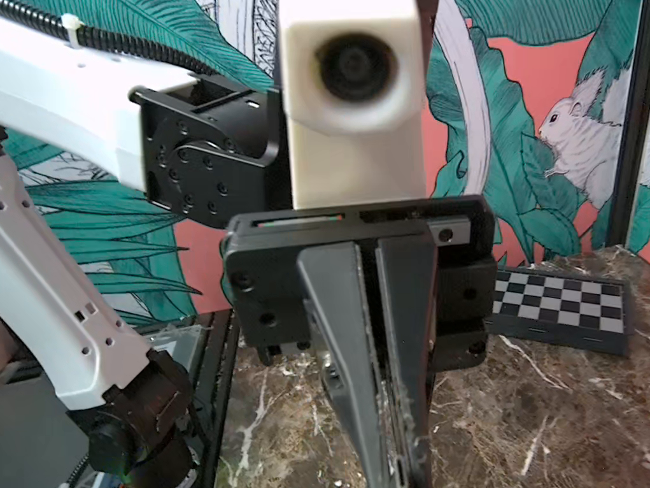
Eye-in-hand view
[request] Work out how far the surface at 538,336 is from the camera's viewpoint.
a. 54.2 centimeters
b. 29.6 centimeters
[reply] a
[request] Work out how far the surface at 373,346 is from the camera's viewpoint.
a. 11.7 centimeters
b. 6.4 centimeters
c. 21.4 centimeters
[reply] a
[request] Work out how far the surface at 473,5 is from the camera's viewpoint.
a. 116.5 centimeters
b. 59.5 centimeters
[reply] b
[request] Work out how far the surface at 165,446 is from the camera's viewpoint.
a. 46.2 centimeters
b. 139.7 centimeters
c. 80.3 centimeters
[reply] a
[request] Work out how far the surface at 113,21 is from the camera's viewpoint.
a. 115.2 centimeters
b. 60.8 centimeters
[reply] b
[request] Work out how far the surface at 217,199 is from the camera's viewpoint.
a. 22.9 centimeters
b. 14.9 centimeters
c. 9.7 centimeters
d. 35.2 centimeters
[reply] a
